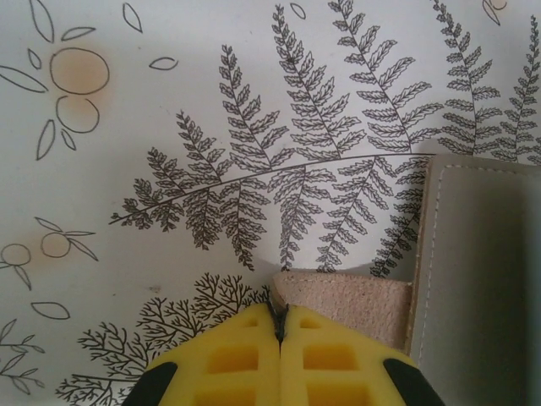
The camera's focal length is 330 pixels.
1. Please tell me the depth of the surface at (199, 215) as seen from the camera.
3.6 in
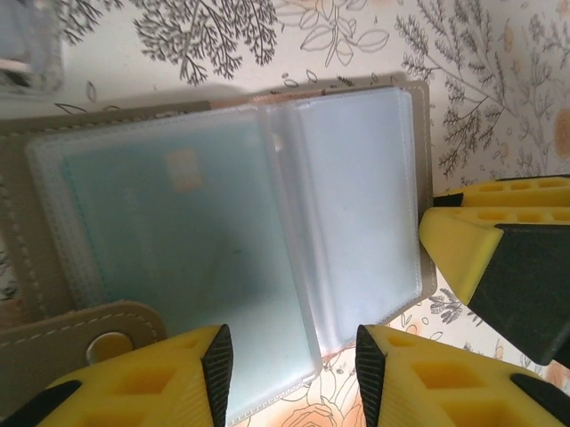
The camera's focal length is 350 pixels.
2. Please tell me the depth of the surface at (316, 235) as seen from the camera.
5.0 in
